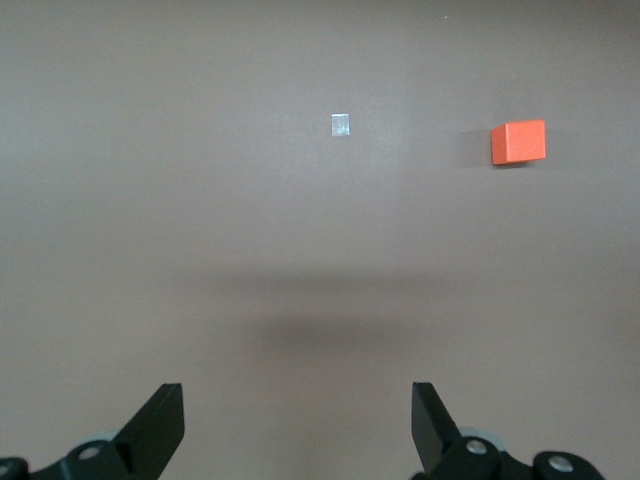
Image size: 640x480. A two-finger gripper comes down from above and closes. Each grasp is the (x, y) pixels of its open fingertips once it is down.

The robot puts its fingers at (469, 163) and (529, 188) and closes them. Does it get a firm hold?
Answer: No

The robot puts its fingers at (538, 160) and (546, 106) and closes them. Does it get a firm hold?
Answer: No

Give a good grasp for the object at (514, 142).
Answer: [[512, 170], [519, 117]]

